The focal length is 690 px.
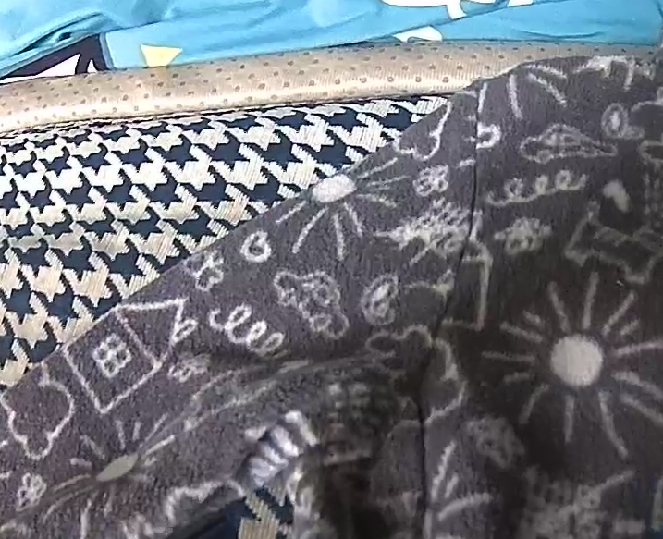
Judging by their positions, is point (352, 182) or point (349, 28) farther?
point (349, 28)

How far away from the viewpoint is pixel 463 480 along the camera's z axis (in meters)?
0.17

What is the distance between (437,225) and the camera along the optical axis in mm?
233

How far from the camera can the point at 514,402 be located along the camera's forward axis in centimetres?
18.6

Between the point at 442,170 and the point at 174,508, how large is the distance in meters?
0.15

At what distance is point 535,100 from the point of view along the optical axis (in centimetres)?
24.2

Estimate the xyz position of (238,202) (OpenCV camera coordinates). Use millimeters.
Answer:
(-40, -29, 293)

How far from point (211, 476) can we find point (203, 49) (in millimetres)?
246

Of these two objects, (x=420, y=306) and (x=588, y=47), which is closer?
(x=420, y=306)

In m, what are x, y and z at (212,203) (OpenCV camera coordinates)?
(-0.052, -0.029, 0.297)

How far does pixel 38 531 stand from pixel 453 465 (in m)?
0.12

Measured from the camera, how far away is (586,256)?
20.7cm

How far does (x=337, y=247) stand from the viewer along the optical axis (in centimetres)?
24.1

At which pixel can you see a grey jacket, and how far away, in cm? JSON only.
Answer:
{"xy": [633, 324], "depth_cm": 19.1}

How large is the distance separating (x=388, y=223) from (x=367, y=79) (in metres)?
0.11

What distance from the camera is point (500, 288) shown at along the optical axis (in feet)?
0.68

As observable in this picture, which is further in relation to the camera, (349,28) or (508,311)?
(349,28)

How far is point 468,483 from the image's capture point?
16.6 centimetres
